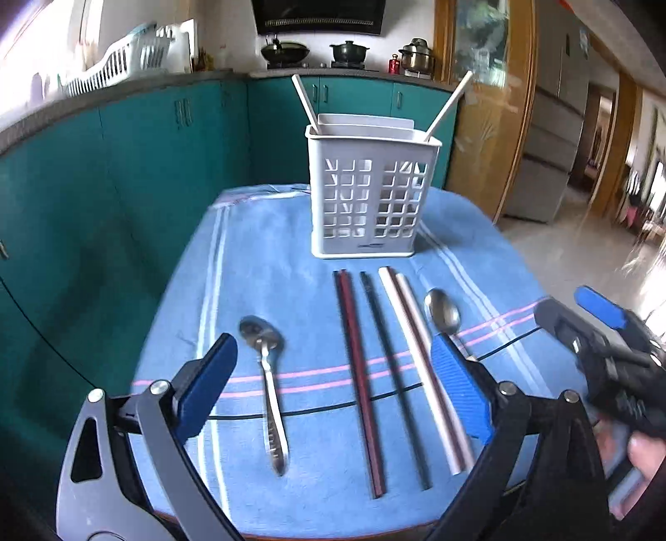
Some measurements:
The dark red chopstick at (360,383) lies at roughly 20.2 centimeters from the camera.
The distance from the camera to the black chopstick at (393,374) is 20.9 centimeters.
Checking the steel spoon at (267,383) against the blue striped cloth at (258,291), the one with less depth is the steel spoon.
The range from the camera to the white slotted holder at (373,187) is 26.6 centimeters.
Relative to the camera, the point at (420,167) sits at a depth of 25.4 centimeters.
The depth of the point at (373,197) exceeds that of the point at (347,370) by 6.3 centimeters.
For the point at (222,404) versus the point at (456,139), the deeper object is the point at (456,139).
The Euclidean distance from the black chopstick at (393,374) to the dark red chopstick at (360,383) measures 3.1 centimeters.
